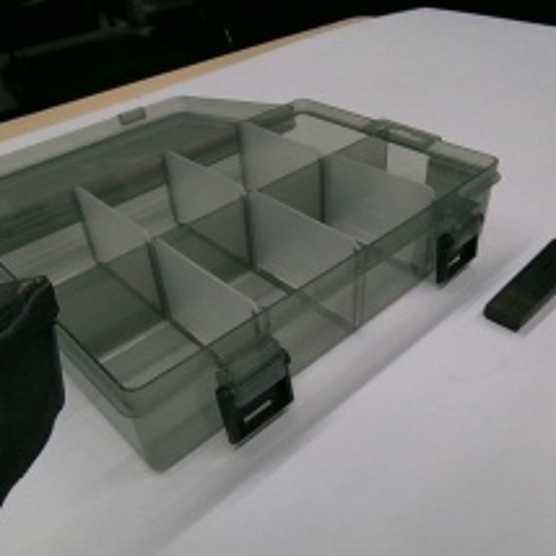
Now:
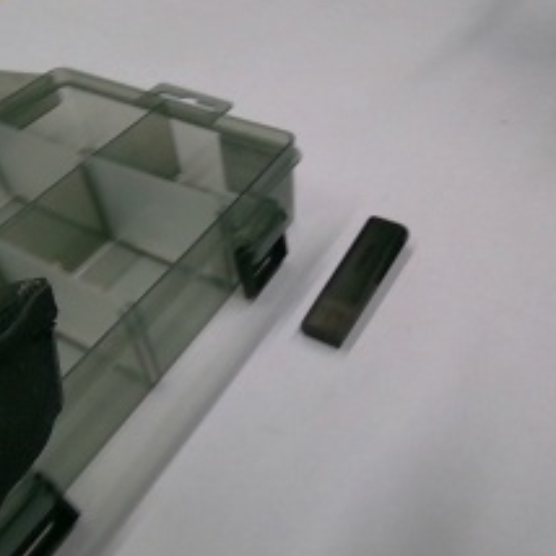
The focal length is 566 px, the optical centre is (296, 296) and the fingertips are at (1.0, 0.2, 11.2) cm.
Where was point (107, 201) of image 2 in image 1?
[333, 191]
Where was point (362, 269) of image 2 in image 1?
[544, 274]
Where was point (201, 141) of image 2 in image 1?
[411, 162]
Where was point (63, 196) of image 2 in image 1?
[294, 186]
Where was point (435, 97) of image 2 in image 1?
out of view
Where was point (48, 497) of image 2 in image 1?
[282, 369]
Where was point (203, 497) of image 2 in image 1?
[392, 413]
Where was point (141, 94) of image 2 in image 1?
[368, 122]
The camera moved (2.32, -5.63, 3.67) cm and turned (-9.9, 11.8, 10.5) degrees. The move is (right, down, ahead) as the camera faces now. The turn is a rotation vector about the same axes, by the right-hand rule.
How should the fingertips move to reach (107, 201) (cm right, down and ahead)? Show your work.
Match in image 1: (333, 191)
Lens distortion: small
Without the rotation = (333, 191) rotated by (9.9, -11.8, -10.5) degrees = (185, 89)
Parallax in y = 89 - 201 = -112 px
Pixels from centre = 89 - 296 = -207 px
Depth = (focal length * move down - pixels from centre * move ahead) / parallax = (566 * (-5.63) - (-207) * 3.67) / (-112) = (-3186.58 - (-759.69)) / (-112) = -2426.89 / (-112) = 21.7 cm
Right of the camera = (x - centre x) * depth / focal length = (107 - 296) * 21.7 / 566 = -7.2 cm
Down from the camera = (y - centre y) * depth / focal length = (201 - 296) * 21.7 / 566 = -3.6 cm
From the fingertips = (right, down, depth) - fingertips = (-7.2, -3.6, 21.7) - (1.0, 0.2, 11.2) = (-8.2, -3.8, 10.5) cm
Between the fingers? no
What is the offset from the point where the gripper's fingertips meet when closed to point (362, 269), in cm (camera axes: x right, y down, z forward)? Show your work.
Match in image 1: (544, 274)
Lens distortion: small
Without the rotation = (544, 274) rotated by (9.9, -11.8, -10.5) degrees = (404, 146)
Parallax in y = 146 - 269 = -123 px
Pixels from centre = 146 - 296 = -150 px
Depth = (focal length * move down - pixels from centre * move ahead) / parallax = (566 * (-5.63) - (-150) * 3.67) / (-123) = (-3186.58 - (-550.5)) / (-123) = -2636.08 / (-123) = 21.4 cm
Right of the camera = (x - centre x) * depth / focal length = (362 - 296) * 21.4 / 566 = 2.5 cm
Down from the camera = (y - centre y) * depth / focal length = (269 - 296) * 21.4 / 566 = -1.0 cm
From the fingertips = (right, down, depth) - fingertips = (2.5, -1.0, 21.4) - (1.0, 0.2, 11.2) = (1.5, -1.2, 10.2) cm
Between the fingers? no
